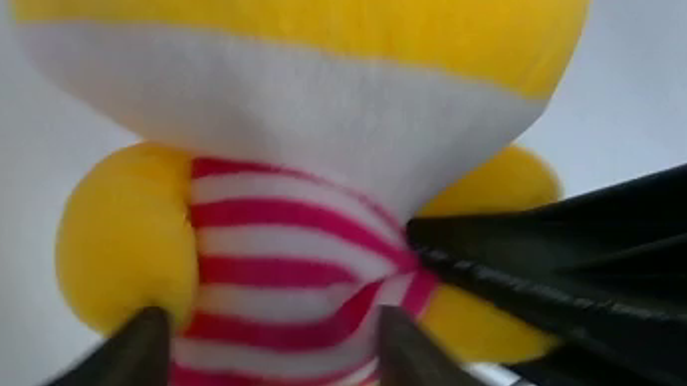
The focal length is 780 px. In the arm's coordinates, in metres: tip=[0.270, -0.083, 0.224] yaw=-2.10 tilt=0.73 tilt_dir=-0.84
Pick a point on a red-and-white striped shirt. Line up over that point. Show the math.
Red-and-white striped shirt: at (301, 261)
Where the gripper would land: (270, 328)
Gap right in the image ≈ 0.005 m
Gap up in the image ≈ 0.012 m
Image right, in the arm's axes = (cos(yaw), sin(yaw)) = (cos(-2.10), sin(-2.10)) = (-0.505, -0.863)
Image up, in the arm's axes = (-sin(yaw), cos(yaw)) = (0.863, -0.505)
Move = gap right × image right + gap up × image up = 0.005 × (-0.505, -0.863) + 0.012 × (0.863, -0.505) = (0.008, -0.010) m
New position = tip + move = (0.270, -0.083) + (0.008, -0.010) = (0.278, -0.093) m
Distance to move = √(0.008² + (-0.010)²) = 0.013 m
Already lined up (within 0.02 m)? 0.013 < 0.02, so yes
